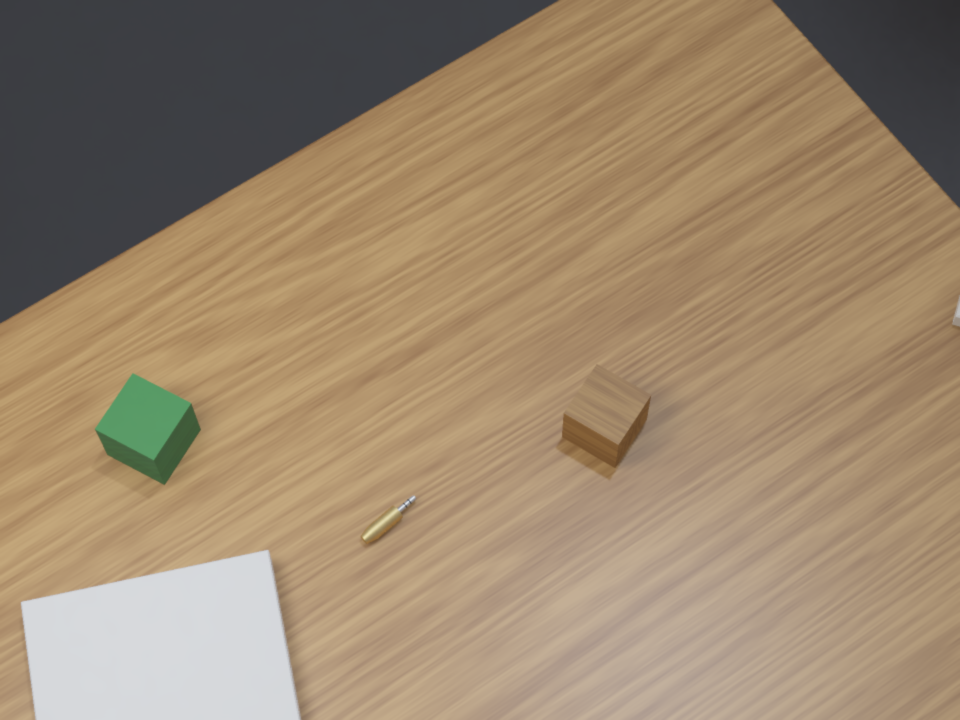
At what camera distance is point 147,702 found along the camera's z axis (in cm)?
111.3

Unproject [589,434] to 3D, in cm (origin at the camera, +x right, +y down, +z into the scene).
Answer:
(6.6, 4.5, 117.0)

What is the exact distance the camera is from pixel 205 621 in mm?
1133

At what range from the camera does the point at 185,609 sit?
1136 mm

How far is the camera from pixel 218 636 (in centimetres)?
112.9

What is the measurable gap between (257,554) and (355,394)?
0.413 feet

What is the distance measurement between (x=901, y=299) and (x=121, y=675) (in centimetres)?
53.8

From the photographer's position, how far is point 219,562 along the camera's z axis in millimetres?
1148

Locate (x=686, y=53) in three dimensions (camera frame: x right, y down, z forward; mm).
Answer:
(140, -208, 1317)

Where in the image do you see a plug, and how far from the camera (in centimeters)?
(385, 521), 116.9 centimeters

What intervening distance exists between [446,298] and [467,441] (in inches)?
3.93

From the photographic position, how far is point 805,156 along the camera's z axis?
50.49 inches

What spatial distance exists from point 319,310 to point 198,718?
276 mm

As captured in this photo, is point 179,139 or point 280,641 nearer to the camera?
point 280,641

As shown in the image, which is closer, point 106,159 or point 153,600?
point 153,600

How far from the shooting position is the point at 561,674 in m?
1.138

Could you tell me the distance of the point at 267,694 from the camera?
111.4 cm

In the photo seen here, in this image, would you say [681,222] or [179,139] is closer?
[681,222]
